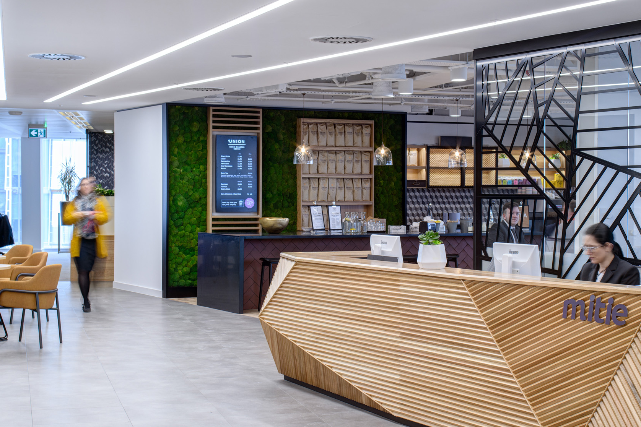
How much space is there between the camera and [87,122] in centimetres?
1790

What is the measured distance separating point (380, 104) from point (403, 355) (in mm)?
8988

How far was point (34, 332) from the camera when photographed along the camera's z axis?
9.71 m

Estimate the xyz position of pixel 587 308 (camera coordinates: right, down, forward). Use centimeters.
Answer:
(149, 53, 440)

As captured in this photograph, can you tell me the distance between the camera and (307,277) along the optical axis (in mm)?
6537

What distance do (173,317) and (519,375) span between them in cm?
710

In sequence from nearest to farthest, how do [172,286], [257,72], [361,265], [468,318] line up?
1. [468,318]
2. [361,265]
3. [257,72]
4. [172,286]

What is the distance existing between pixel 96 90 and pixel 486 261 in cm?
632

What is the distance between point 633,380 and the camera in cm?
418

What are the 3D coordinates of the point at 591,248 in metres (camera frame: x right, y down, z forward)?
(1.88, 0.24, 5.46)

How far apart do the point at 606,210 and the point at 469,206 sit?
9557 millimetres

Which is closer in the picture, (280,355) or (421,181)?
(280,355)

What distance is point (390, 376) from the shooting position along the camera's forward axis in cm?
570

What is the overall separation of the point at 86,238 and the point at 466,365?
7.44 m

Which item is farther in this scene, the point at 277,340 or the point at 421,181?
the point at 421,181

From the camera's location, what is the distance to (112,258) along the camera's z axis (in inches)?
618

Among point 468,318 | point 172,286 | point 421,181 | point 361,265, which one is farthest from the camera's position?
point 421,181

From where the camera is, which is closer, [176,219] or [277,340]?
[277,340]

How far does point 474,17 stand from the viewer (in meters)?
6.21

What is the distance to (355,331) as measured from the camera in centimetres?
599

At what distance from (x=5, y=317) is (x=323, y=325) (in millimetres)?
6438

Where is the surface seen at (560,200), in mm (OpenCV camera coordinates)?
(2239, -123, 7384)

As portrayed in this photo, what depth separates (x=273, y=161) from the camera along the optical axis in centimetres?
1413
